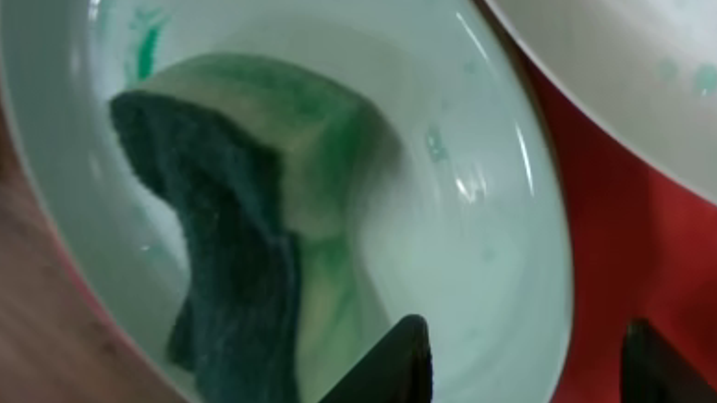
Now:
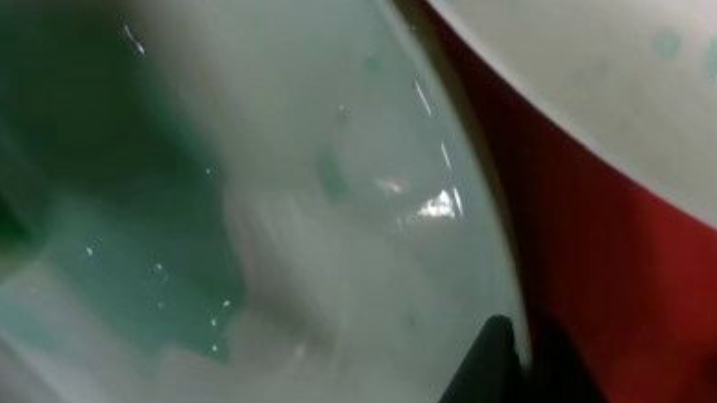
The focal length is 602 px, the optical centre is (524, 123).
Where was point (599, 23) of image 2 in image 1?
[621, 51]
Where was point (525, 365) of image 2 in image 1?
on the gripper
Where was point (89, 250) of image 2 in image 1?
hidden
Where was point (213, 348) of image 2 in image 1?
[336, 254]
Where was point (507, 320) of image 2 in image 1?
on the gripper
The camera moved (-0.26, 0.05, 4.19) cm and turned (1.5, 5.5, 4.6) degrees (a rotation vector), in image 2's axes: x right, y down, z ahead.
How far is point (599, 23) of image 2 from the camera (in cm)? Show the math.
Same point in image 1: (621, 51)
Lens distortion: small
Corrected for the turn = (621, 51) rotated by (-1.5, -5.5, -4.6) degrees = (557, 62)
Parallax in x = 557 - 599 = -42 px
Pixels from centre = 557 - 524 = 33 px
Depth = (focal length × move right - pixels from centre × move ahead) / parallax = (602 × (-0.26) - 33 × 4.19) / (-42) = (-156.52 - 138.27) / (-42) = -294.79 / (-42) = 7.0 cm
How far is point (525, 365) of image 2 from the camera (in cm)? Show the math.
Same point in image 1: it moves with the camera, so can't triangulate
Depth ≈ 9.0 cm
